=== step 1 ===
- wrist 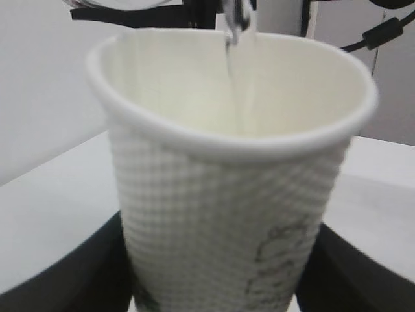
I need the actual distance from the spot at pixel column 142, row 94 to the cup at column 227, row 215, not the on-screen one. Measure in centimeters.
5.8
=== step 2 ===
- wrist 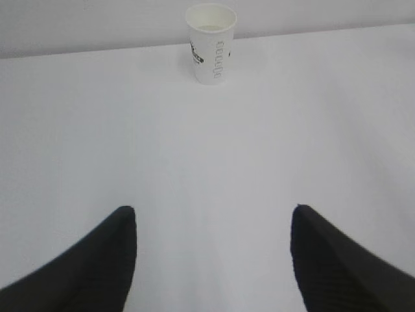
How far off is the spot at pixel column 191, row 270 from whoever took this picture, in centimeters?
36.9
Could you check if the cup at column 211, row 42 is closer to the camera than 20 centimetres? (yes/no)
no
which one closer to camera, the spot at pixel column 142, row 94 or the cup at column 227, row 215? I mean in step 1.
cup at column 227, row 215
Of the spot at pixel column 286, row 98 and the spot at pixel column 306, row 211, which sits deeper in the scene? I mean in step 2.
spot at pixel column 286, row 98
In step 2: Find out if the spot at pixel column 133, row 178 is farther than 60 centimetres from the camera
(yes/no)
no
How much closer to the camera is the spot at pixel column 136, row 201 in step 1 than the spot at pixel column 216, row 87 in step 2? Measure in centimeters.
50.7
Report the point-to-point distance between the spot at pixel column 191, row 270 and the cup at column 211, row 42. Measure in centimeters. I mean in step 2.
33.3
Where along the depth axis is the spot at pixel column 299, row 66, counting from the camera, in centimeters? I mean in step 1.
10.7
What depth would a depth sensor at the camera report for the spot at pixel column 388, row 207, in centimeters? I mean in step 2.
41.5
